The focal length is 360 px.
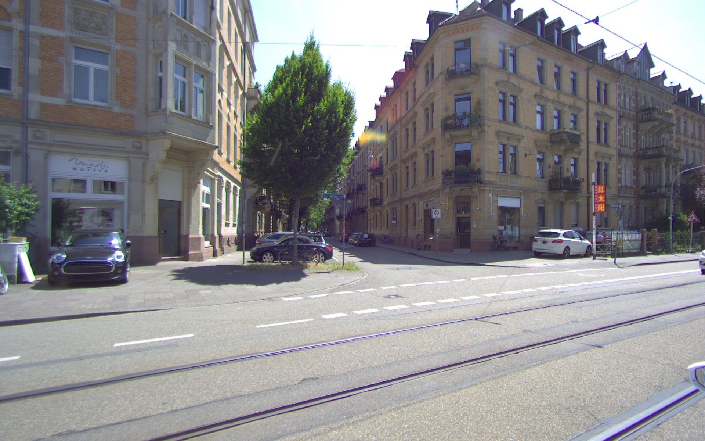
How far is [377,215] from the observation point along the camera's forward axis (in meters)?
46.9

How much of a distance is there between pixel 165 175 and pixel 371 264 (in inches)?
384

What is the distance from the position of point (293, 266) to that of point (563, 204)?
1021 inches

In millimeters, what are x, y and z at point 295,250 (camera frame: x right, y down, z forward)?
(-2512, 1106, 15101)

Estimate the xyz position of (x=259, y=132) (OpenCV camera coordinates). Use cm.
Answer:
(-374, -340, 1408)

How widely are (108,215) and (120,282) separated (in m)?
6.83

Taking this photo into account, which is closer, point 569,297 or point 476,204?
point 569,297

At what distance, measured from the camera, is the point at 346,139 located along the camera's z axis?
14853 millimetres

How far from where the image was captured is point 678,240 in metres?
27.3

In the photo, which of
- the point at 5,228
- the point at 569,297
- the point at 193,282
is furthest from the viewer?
the point at 5,228

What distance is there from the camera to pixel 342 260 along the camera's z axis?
14415mm

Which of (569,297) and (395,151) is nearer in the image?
(569,297)

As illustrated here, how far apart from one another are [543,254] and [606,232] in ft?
19.6

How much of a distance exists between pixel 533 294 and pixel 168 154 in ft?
49.5

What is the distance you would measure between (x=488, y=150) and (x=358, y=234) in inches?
650

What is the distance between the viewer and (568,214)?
30802 mm

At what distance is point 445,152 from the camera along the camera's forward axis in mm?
25834

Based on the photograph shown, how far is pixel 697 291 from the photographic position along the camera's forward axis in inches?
326

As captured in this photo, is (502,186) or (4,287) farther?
(502,186)

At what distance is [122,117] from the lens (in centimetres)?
1420

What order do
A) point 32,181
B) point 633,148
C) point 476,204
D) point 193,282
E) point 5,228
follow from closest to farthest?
1. point 193,282
2. point 5,228
3. point 32,181
4. point 476,204
5. point 633,148

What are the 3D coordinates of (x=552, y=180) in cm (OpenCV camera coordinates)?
(1551, -322, 2841)

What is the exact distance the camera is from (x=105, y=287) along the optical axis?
8.31 meters
